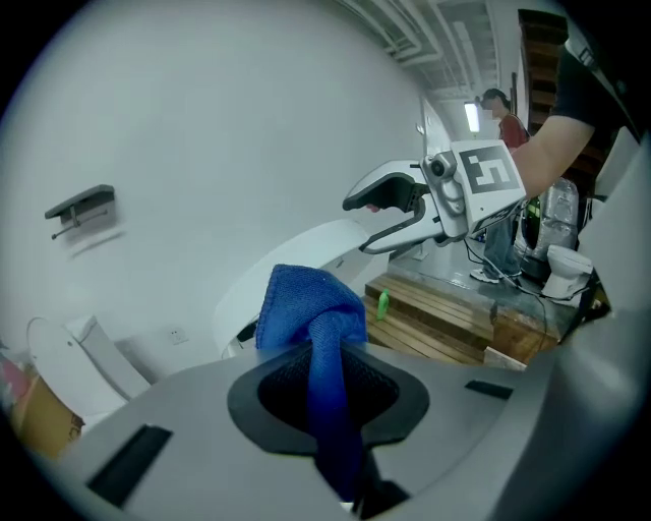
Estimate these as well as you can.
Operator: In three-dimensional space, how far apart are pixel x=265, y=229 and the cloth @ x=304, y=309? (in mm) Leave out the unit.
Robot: 642
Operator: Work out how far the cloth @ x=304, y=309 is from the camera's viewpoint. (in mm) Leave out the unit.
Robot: 101
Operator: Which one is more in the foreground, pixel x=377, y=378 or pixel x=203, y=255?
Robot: pixel x=377, y=378
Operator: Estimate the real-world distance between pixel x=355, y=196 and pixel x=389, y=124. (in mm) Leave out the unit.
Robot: 1447
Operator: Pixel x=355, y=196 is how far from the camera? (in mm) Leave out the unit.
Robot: 187
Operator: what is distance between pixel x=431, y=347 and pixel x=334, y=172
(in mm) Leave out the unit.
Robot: 1202
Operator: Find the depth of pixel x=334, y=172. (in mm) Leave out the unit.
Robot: 810
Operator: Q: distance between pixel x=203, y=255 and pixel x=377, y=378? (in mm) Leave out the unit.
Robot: 694
